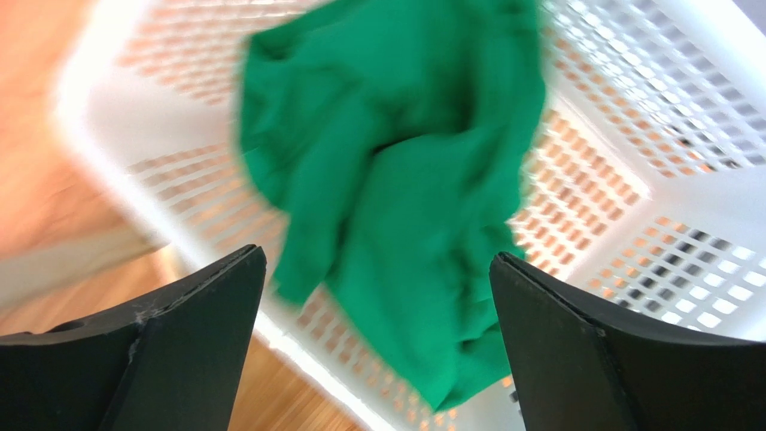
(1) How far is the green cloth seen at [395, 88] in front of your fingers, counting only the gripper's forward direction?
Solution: 113 mm
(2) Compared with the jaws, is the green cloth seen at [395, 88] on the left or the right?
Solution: Right
